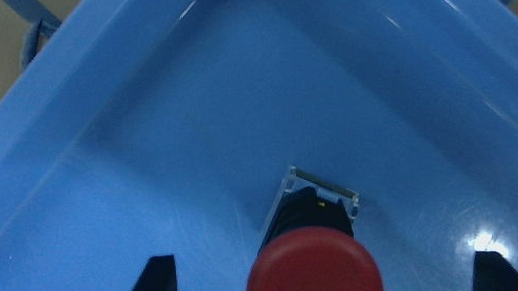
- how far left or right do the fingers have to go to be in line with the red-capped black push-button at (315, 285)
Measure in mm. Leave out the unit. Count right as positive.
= -3
